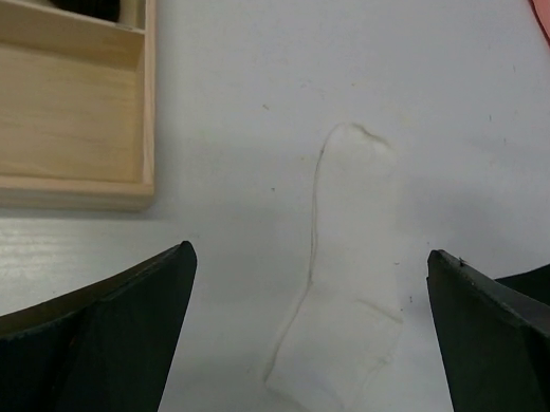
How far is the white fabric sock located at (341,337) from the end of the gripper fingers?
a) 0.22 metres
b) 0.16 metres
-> a
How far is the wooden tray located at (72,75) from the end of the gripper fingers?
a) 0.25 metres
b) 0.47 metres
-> a
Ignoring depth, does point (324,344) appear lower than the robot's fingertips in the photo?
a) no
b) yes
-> b
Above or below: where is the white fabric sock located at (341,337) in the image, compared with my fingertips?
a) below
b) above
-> a
